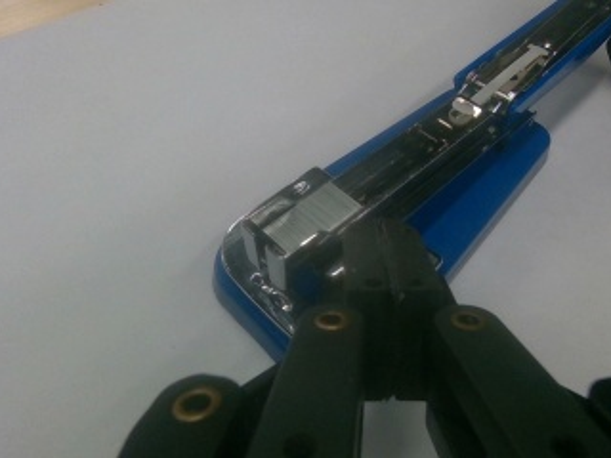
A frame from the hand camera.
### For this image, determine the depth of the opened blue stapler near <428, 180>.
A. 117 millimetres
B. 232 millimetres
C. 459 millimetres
A

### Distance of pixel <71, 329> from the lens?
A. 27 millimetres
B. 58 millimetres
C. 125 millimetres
C

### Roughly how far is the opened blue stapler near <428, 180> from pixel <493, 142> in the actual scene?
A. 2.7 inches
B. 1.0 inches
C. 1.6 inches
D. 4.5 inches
C

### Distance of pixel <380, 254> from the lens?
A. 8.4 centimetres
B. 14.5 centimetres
A

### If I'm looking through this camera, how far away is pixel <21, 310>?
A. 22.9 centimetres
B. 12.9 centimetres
B

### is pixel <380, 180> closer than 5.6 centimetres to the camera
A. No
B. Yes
A

